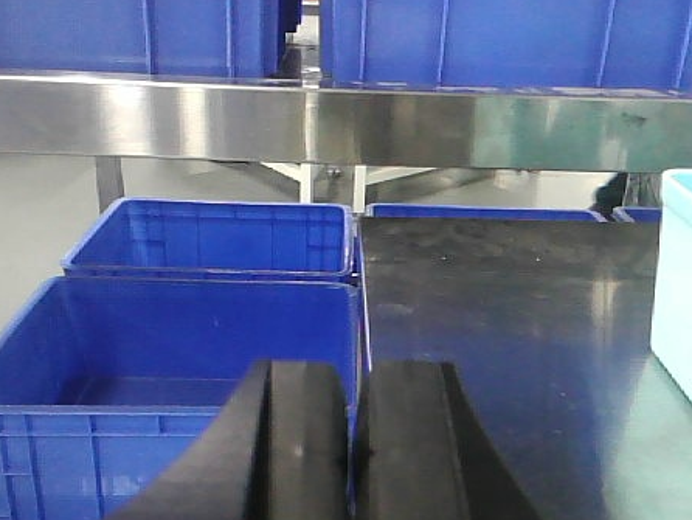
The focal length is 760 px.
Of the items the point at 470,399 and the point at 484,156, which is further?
the point at 484,156

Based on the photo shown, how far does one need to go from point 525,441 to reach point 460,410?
262mm

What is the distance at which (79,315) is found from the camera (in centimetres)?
105.7

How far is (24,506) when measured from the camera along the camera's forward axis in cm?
82.8

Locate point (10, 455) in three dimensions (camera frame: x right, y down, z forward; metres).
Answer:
(-0.357, 0.208, 0.815)

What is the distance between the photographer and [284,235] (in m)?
1.295

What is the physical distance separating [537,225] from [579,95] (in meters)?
0.105

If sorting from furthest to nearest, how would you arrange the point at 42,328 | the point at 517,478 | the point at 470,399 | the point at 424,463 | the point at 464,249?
the point at 42,328, the point at 464,249, the point at 470,399, the point at 517,478, the point at 424,463

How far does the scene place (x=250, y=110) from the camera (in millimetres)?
583

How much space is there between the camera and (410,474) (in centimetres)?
9.1

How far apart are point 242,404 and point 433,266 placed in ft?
1.429

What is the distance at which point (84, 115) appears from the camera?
584 mm

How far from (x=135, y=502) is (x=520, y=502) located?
0.042 meters

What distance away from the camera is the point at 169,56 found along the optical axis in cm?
61.5

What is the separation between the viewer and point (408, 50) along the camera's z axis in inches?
24.70

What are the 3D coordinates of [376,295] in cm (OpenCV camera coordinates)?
(1.9, 2.2, 48.4)

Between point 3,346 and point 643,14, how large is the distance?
763 millimetres

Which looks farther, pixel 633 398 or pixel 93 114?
pixel 93 114

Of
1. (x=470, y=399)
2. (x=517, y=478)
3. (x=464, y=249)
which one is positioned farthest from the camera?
(x=464, y=249)

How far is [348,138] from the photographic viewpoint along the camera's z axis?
59.1cm

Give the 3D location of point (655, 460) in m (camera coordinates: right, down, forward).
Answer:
(0.135, 0.087, 0.342)

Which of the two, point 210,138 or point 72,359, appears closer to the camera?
point 210,138

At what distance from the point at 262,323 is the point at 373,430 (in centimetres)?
101.4
